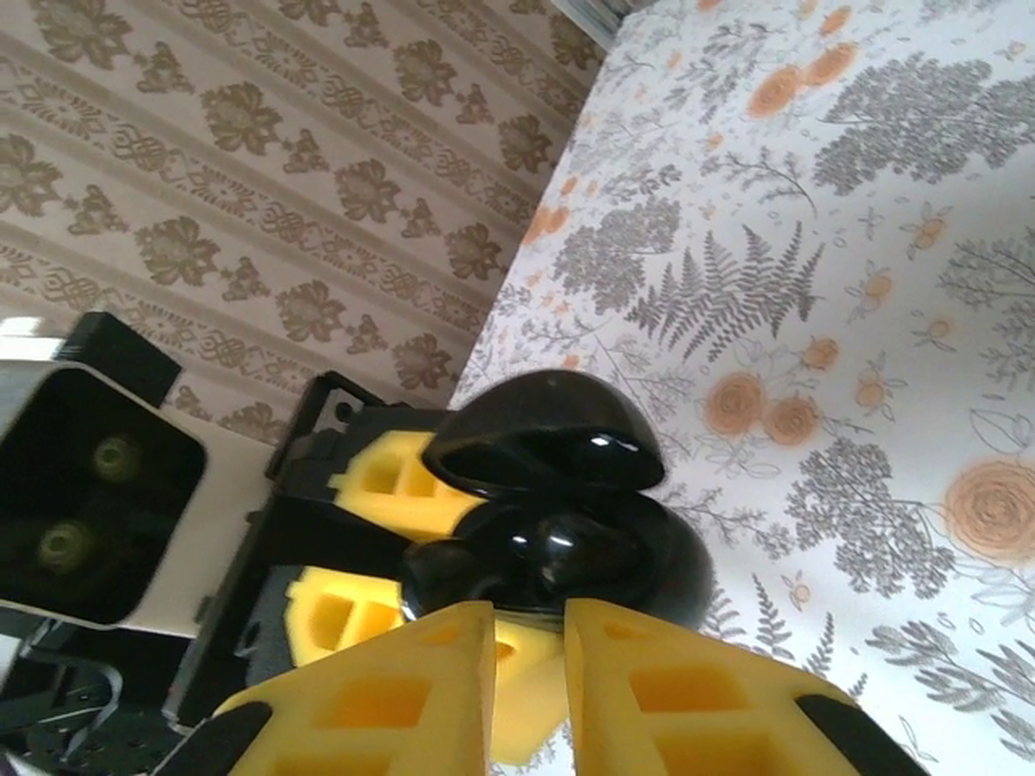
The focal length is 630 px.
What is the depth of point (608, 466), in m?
0.098
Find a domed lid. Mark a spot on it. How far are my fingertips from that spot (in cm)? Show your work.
Where the fingertips would meet: at (530, 628), depth ~ 9.3 cm
Domed lid: at (547, 432), depth ~ 9.6 cm
Ahead = object depth - fingertip depth = 9.6 - 9.3 = 0.3 cm
Right of the fingertips ~ 0.3 cm
Down from the fingertips ~ -2.9 cm
Total distance = sqrt(ahead**2 + right**2 + down**2) = sqrt(0.3**2 + 0.3**2 + (-2.9)**2) = 2.9 cm
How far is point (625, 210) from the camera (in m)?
0.547
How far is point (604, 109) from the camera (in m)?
0.650
